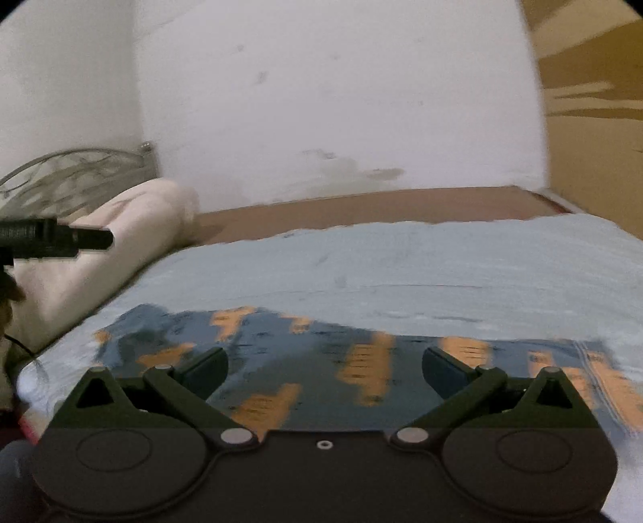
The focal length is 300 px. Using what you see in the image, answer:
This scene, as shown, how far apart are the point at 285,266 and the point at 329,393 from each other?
36.6 centimetres

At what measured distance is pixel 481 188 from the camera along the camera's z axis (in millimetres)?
1144

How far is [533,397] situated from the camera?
0.202ft

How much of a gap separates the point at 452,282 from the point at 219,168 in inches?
60.85

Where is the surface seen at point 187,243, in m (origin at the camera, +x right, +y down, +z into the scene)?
(-0.504, -0.116, 1.012)

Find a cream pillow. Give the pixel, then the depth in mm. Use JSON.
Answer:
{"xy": [133, 233], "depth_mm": 668}

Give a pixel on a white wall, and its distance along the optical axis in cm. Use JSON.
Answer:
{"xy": [321, 100], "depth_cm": 126.8}

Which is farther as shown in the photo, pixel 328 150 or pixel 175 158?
pixel 175 158

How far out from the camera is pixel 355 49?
1.106m

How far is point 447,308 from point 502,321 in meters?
0.073

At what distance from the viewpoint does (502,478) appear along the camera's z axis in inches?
1.46

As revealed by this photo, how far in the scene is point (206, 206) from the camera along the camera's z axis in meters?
1.718

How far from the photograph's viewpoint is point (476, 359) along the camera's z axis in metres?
0.238

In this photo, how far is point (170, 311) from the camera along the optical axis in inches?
19.63

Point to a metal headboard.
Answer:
(72, 172)

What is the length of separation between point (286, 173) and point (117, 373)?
4.461ft

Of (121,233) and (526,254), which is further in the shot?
(121,233)

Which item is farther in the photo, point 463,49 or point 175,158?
point 175,158

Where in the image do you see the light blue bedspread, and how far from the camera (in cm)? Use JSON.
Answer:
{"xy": [402, 265], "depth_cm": 47.2}

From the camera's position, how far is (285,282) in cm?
51.9

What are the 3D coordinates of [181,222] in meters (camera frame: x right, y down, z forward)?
(-0.487, -0.177, 0.923)
